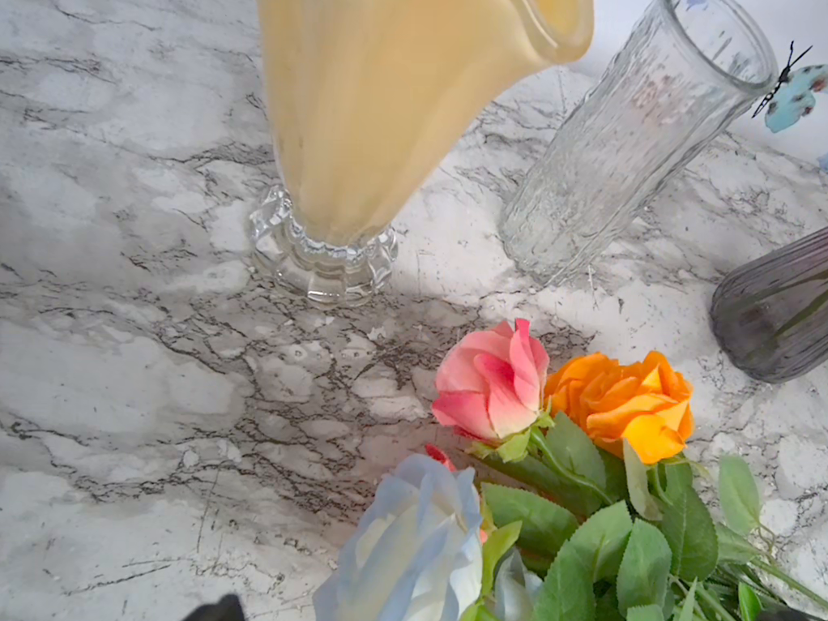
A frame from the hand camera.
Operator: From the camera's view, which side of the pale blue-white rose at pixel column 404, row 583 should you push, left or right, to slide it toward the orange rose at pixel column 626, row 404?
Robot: left
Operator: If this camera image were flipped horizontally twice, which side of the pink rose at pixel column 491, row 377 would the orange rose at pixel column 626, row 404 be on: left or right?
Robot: right
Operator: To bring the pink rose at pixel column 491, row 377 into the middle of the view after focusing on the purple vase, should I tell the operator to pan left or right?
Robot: left
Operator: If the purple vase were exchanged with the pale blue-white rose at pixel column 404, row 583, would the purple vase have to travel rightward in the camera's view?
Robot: no
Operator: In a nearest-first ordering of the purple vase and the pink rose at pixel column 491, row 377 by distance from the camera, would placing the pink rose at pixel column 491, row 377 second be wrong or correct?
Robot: wrong
